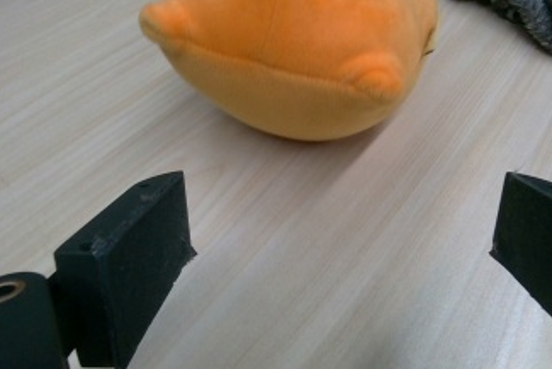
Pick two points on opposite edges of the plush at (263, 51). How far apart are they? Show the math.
True size ≈ 11.9 cm
Opposite edges: (162, 51), (432, 51)
Size in the image = 432 - 162 = 270 px
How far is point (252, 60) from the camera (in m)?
0.138
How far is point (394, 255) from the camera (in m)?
0.166
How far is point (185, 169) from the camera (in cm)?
19.7
